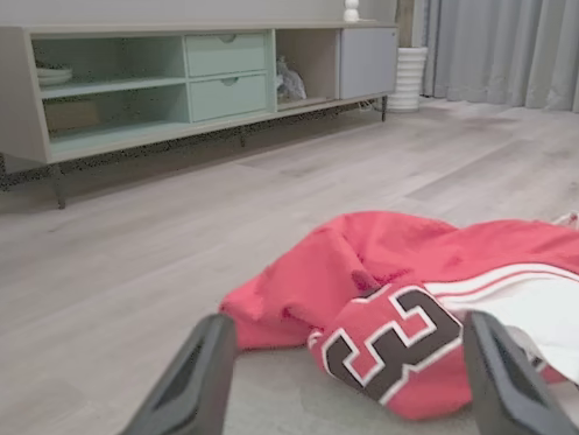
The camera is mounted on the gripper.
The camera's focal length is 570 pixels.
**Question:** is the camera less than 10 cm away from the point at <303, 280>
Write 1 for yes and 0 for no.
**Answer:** 0

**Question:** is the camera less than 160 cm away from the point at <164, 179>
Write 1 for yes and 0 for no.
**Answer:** 0

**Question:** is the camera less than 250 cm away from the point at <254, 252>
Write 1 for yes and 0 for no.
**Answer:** 1

